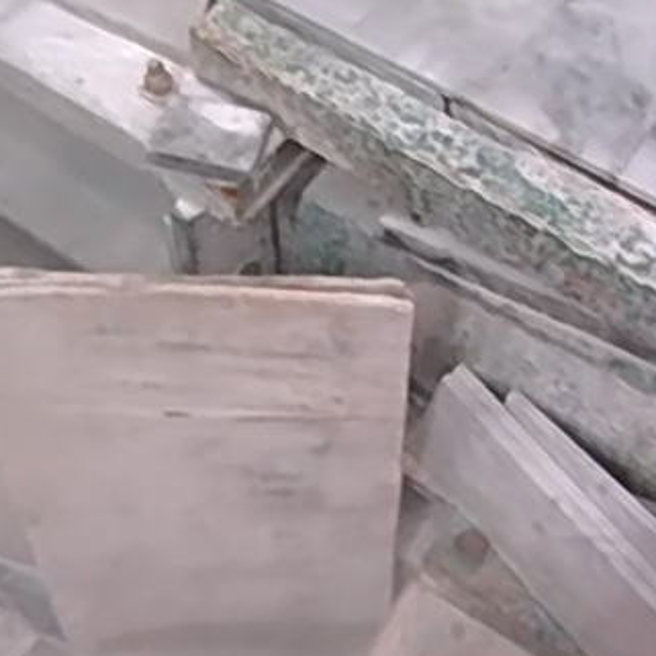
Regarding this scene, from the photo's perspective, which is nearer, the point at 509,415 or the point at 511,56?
the point at 511,56

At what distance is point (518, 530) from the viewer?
3.089 ft

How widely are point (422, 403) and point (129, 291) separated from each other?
13.61 inches

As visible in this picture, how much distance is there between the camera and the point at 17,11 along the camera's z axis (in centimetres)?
88.4

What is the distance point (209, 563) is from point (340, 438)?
233 millimetres

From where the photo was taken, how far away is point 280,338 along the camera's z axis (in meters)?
0.785

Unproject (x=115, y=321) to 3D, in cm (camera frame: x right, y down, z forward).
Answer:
(-13.5, -0.5, 77.6)

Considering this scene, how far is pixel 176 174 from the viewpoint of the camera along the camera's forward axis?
82.4 centimetres

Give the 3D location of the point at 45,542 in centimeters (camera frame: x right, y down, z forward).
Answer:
(-24.0, 18.2, 106.1)

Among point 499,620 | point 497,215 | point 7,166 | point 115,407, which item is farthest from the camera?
point 7,166

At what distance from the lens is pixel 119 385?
0.841m

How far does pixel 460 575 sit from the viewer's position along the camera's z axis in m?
0.979

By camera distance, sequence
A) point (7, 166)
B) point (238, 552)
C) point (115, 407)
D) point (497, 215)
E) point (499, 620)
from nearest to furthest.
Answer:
point (497, 215) → point (115, 407) → point (499, 620) → point (238, 552) → point (7, 166)

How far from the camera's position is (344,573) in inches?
43.37

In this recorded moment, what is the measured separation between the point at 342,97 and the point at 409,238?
13.8cm

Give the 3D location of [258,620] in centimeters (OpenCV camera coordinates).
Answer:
(-6.4, 27.4, 116.4)

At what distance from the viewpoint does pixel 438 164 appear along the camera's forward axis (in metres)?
0.736

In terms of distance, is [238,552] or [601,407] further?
[238,552]

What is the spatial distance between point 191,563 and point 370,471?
209 mm

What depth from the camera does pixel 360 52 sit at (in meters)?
0.775

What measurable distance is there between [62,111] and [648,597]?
54.7cm

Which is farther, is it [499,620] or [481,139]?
[499,620]

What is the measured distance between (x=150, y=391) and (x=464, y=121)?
0.955 ft
